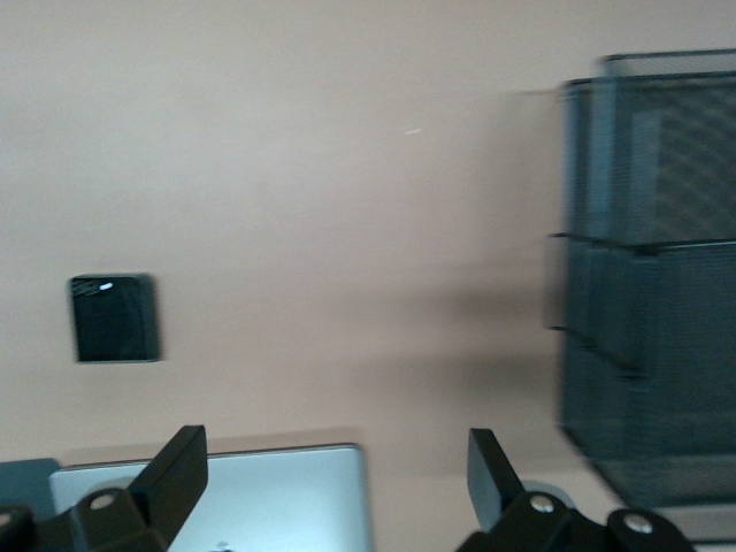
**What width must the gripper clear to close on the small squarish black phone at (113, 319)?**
Around 3.1 in.

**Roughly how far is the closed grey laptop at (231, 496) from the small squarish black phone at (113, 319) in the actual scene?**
Around 8.2 in.

